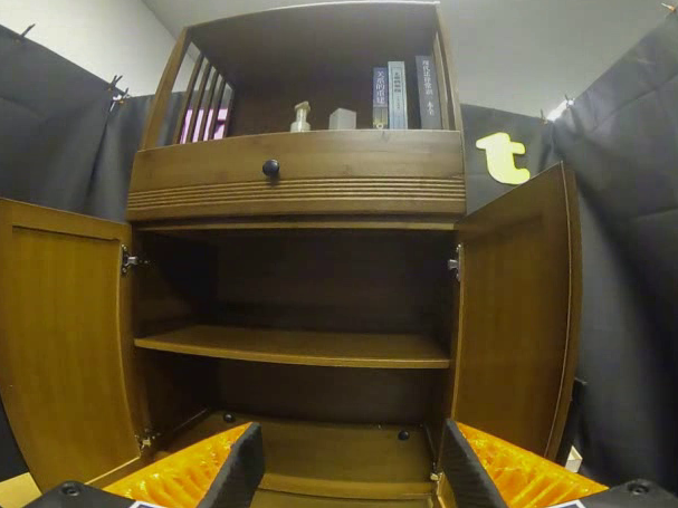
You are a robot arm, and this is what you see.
Which is closer: the brown wooden shoe cabinet at <295, 187>, the point at <489, 314>?
Answer: the point at <489, 314>
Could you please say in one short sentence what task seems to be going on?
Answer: The gripper seems to be opening or closing the cabinet doors, though a single photo doesn't make it certain.
Work out whether the point at <161, 363> or the point at <493, 251> is the more distant one.
Answer: the point at <161, 363>
Does the gap between the lens and the point at <523, 28> exceed 90 inches? (Y/N)
Answer: N
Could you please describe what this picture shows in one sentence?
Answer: A brown cabinet stands with both lower doors open and its shelves empty, with a few books and small items in the open section above, dark fabric hung around it, and orange gripper fingers in the foreground.
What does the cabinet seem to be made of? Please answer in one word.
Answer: Wood
Looking at this photo, is the point at <469, 179> farther from the camera than the point at <89, 408>? (Y/N)
Answer: Y
